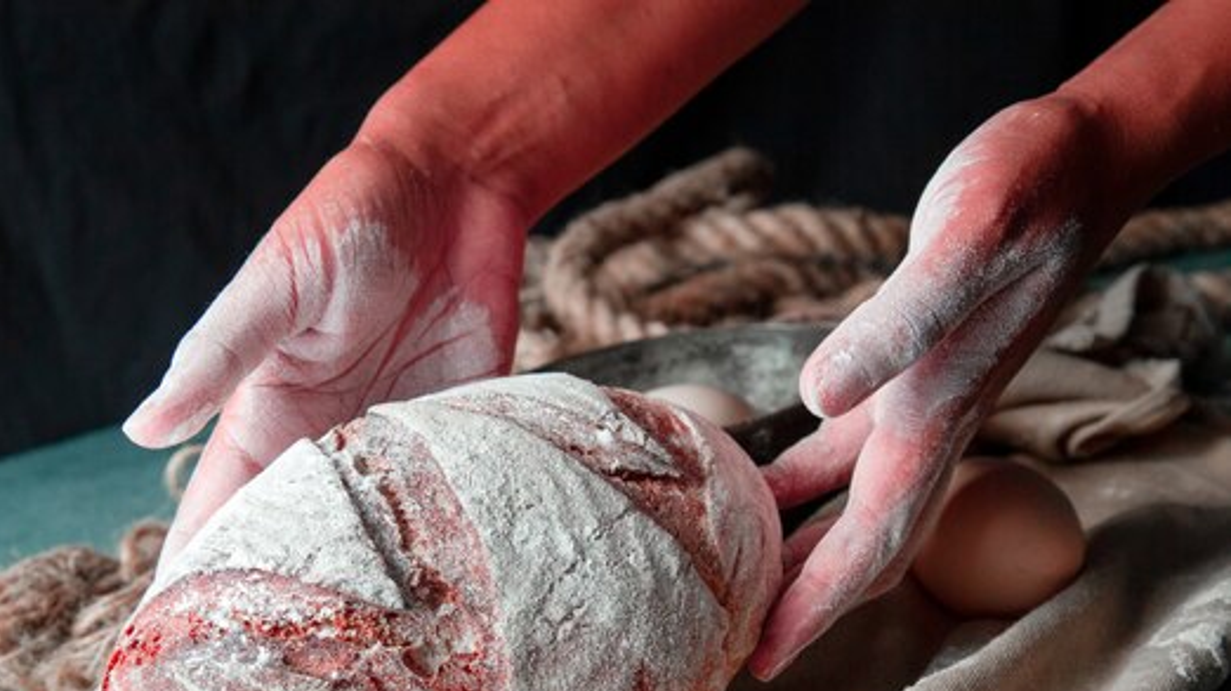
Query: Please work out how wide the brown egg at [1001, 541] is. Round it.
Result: roughly 5 cm
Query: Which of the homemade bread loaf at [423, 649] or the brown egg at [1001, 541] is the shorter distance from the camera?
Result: the homemade bread loaf
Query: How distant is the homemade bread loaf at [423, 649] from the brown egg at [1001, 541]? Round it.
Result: roughly 23 cm
